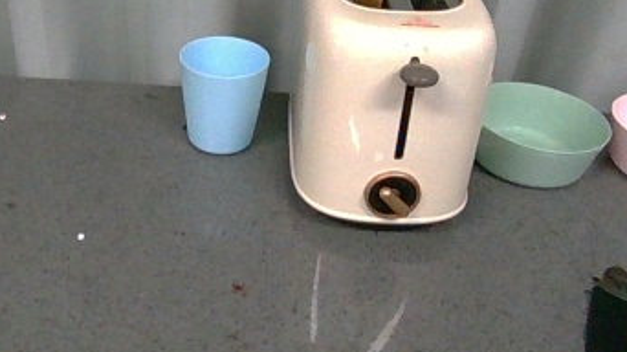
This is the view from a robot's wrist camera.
the toaster left/right of gripper: Right
